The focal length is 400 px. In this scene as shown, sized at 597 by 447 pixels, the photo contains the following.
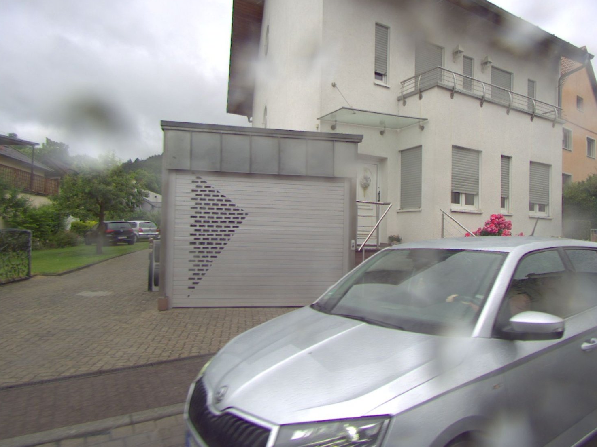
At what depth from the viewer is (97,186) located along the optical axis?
16188 mm

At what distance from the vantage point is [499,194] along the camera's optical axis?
10.5 meters

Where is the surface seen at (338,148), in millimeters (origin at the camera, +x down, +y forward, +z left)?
(-1384, 7618, -773)

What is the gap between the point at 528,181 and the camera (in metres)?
10.8

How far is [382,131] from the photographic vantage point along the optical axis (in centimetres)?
976

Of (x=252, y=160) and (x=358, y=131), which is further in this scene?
(x=358, y=131)

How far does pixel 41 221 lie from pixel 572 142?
32284 mm

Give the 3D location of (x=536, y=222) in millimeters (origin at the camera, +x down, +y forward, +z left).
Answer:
(-23, 10966, -6726)

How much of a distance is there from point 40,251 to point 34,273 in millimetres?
5327

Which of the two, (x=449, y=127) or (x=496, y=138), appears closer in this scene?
(x=449, y=127)

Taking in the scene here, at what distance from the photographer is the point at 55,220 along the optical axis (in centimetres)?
2271

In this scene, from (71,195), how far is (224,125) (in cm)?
1230

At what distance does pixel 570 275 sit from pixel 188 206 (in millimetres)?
6115

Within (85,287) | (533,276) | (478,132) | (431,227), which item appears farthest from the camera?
(478,132)

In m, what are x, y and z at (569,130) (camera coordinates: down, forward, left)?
(-5.82, 25.16, -17.62)

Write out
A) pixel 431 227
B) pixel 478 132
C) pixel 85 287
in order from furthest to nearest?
pixel 478 132 → pixel 431 227 → pixel 85 287

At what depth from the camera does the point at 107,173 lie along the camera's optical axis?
16478 mm

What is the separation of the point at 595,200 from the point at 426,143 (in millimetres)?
12191

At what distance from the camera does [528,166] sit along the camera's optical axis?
429 inches

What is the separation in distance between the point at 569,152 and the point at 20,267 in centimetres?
2915

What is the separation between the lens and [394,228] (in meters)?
9.85

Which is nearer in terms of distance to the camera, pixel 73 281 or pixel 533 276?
pixel 533 276

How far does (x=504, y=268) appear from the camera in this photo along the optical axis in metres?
2.22
